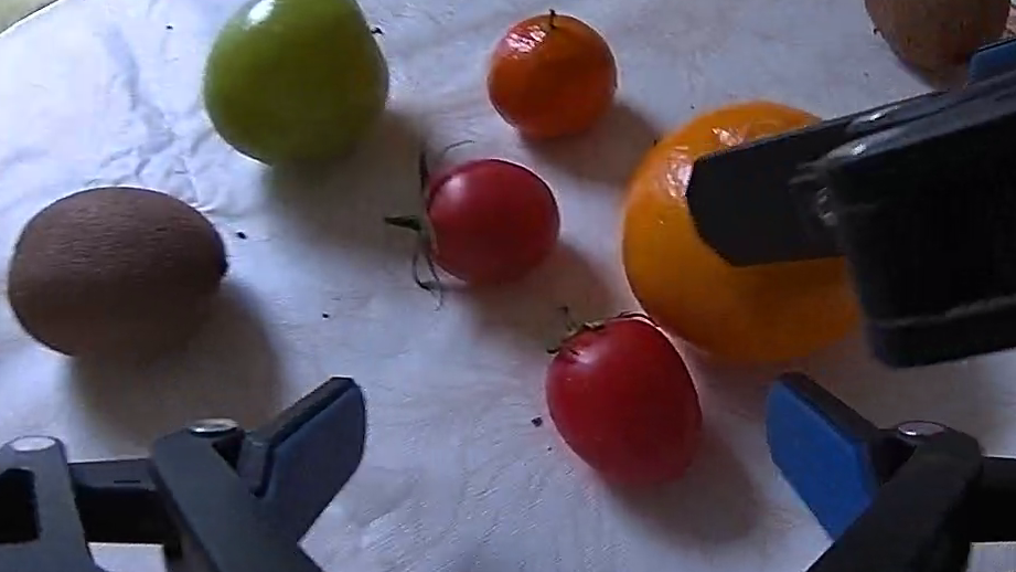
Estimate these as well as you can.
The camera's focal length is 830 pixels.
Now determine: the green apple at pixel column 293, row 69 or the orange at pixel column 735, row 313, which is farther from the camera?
The green apple.
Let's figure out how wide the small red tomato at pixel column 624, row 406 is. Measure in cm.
Roughly 3.0 cm.
